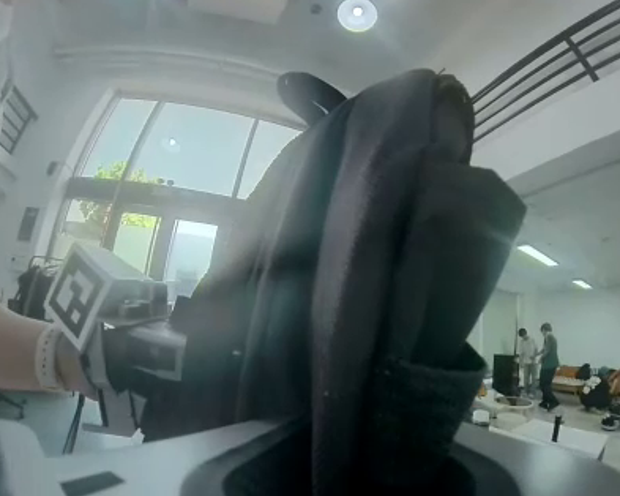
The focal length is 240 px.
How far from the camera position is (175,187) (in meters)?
3.026

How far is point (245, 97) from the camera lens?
3.417 meters

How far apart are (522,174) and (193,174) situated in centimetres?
360.6

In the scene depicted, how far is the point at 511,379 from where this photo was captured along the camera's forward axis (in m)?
2.979

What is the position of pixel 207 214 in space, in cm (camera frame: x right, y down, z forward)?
(-133.4, -45.7, 312.1)

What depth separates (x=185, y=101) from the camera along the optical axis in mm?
3393

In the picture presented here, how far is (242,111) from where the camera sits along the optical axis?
358.1 centimetres

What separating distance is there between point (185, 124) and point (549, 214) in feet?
16.179

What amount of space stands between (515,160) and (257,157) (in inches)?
123.36

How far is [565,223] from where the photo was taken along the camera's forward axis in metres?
1.931

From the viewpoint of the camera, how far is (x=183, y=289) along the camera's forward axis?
2833 mm

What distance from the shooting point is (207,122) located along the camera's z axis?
343.2 cm

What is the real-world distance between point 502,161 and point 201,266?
3.313 meters

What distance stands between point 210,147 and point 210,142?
8.5 cm

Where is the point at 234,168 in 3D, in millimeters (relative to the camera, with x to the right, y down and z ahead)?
(-1061, -1111, 3340)

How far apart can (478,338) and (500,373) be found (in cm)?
83.6

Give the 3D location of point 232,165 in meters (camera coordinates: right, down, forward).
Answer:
(-1.087, -1.158, 3.343)

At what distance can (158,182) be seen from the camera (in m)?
3.011
